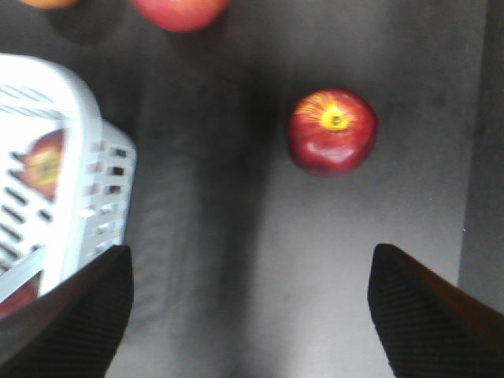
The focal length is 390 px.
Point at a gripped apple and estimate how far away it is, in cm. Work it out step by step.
Position in the image: (333, 125)
Endpoints: (288, 132), (376, 132)
Apparent size = 376 - 288 = 88 px
True size: about 7.0 cm
Distance from the camera = focal length * true size / apparent size = 390 * 7.0 / 88 = 31.0 cm
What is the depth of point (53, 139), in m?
0.325
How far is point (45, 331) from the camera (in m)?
0.072
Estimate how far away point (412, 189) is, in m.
0.376
